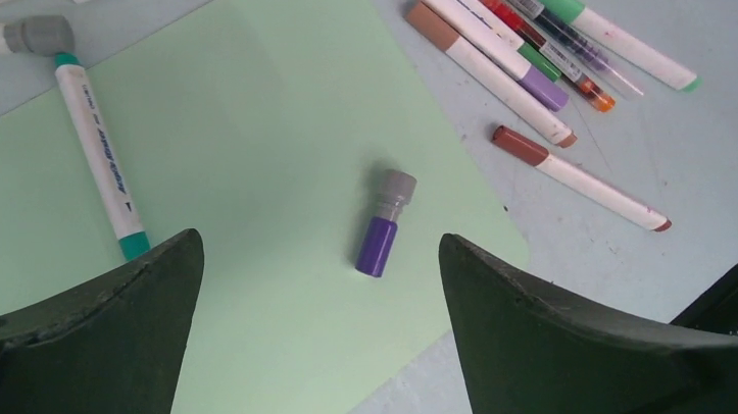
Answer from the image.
Prompt: In which direction, left or right, would the white marker at (568, 8) travel across the frame if it were brought toward the middle?
Response: Left.

Prompt: An arrow in the image starts at the purple marker at (400, 184) and ends at the white marker at (568, 8). Ignoring vertical movement, which way does it point, left or right?
Response: Right.

